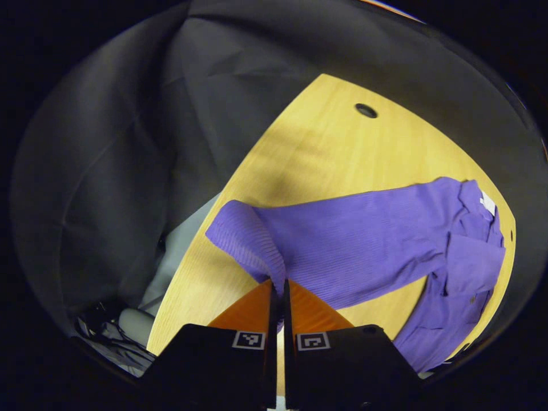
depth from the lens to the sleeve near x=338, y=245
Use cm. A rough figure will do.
Its depth is about 21 centimeters.

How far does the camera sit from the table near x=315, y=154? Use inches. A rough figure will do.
Somewhere near 10 inches.

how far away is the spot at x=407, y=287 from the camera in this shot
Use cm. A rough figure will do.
Close to 18 centimeters.

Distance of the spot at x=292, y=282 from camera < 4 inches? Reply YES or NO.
NO

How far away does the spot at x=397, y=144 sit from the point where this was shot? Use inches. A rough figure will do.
12 inches or so.

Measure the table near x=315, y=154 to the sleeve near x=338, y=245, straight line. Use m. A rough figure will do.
approx 0.15 meters

